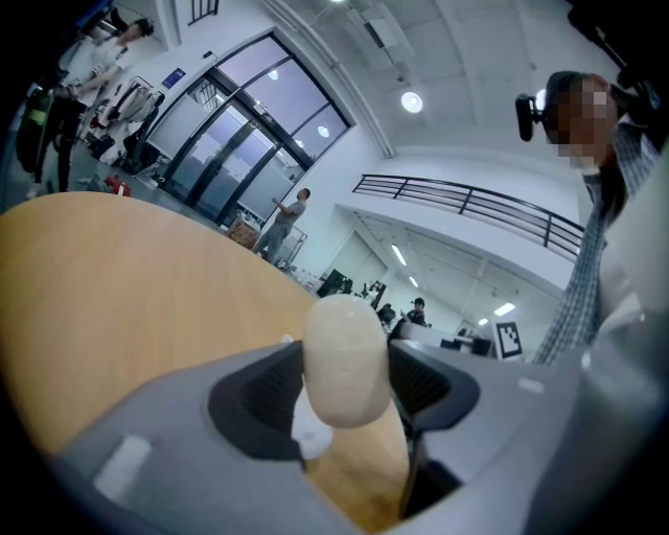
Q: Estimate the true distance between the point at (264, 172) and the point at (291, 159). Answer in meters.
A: 0.656 m.
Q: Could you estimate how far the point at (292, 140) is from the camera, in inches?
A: 108.6 in.
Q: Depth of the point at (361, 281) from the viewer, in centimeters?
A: 545.0 cm.
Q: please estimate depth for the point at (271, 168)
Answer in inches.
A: 112.2 in.
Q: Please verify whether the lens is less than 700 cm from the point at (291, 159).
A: Yes.
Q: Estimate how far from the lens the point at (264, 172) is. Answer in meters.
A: 2.819 m.
